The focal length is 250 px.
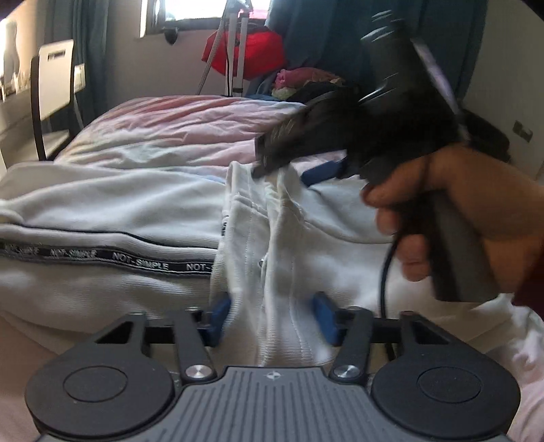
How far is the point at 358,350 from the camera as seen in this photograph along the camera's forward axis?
0.07m

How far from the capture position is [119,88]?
1262 mm

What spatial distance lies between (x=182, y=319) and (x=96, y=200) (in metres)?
0.16

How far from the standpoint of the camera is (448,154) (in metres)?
0.11

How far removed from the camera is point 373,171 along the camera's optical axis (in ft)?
0.47

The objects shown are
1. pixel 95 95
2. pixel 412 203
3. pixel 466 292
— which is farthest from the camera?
pixel 95 95

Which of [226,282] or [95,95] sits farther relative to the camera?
[95,95]

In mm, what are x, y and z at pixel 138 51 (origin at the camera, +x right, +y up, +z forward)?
(-874, 1172, 1135)

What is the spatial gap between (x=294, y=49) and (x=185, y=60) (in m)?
0.67

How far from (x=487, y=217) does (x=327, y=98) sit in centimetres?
10.4

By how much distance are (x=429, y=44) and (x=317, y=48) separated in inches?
33.95

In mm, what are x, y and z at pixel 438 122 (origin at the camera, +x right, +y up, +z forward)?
(92, 62, 110)

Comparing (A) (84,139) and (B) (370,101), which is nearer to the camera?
(B) (370,101)

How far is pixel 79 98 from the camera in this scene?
110.2cm

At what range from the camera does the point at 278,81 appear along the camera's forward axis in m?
1.19

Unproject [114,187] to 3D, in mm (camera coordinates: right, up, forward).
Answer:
(-146, 42, 195)

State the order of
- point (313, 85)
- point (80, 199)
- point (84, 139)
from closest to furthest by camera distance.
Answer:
point (80, 199), point (84, 139), point (313, 85)

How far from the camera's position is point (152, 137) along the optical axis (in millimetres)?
345

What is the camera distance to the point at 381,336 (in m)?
0.09

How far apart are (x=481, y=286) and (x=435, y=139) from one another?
0.08 meters

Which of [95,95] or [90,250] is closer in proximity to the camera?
[90,250]

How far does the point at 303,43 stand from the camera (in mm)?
1172

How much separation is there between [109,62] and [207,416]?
6.339 ft
